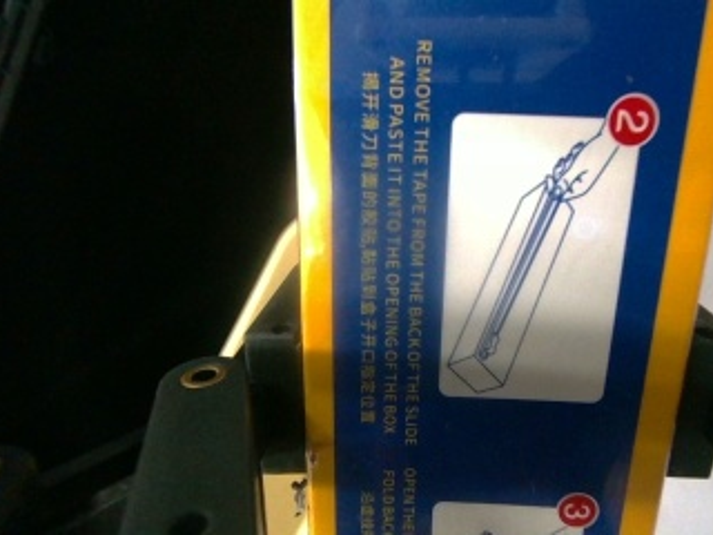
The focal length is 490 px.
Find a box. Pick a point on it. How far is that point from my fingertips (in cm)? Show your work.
Where the fingertips would meet: pixel (458, 295), depth ~ 11.2 cm
Box: pixel (513, 123), depth ~ 6.4 cm
Forward = object depth - fingertip depth = 6.4 - 11.2 = -4.8 cm
Right of the fingertips ~ 0.3 cm
Down from the fingertips ~ -2.5 cm
Total distance = sqrt(forward**2 + right**2 + down**2) = sqrt((-4.8)**2 + 0.3**2 + (-2.5)**2) = 5.4 cm
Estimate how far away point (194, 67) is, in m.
0.83
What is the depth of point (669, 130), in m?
0.06
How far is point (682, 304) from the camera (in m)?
0.07
